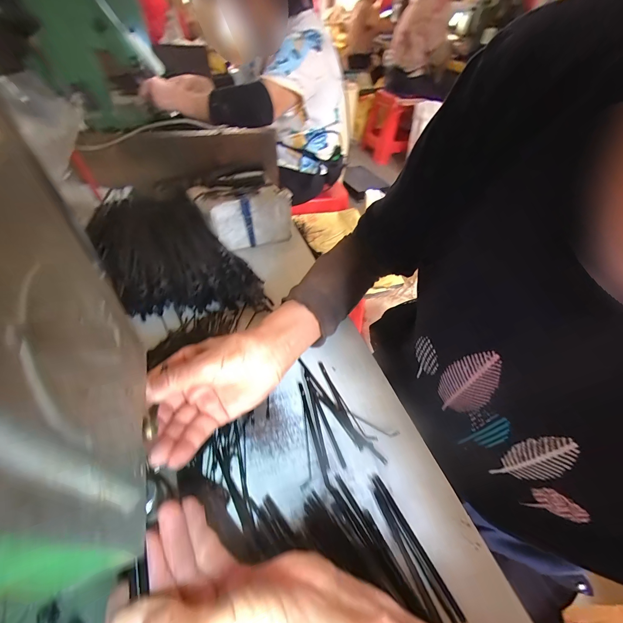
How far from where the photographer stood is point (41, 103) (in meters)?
0.736

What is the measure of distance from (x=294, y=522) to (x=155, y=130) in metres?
0.575

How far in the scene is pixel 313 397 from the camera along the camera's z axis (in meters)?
0.297

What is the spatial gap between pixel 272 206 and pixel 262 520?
383mm

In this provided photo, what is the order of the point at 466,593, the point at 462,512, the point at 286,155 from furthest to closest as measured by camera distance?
the point at 286,155 → the point at 462,512 → the point at 466,593

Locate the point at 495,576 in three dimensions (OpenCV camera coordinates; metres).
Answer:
(0.136, 0.195, 0.213)

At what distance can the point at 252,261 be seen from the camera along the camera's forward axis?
43.5cm

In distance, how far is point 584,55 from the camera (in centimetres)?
16.6

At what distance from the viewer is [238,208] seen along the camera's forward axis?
41.4cm

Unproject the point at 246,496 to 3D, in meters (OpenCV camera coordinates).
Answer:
(-0.053, 0.152, 0.237)

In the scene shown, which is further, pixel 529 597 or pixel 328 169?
pixel 328 169

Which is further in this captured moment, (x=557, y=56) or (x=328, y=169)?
(x=328, y=169)

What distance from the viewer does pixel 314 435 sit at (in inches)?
10.84

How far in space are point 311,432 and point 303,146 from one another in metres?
0.919

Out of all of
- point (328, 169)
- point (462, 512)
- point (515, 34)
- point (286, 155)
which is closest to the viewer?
point (515, 34)

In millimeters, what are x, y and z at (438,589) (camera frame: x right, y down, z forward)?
(92, 202, 209)

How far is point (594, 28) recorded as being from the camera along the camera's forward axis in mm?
159

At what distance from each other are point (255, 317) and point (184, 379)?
15.0 centimetres

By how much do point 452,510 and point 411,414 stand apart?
339mm

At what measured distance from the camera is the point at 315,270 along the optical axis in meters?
0.344

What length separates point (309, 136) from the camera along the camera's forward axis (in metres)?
0.916

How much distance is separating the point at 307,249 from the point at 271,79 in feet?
1.691
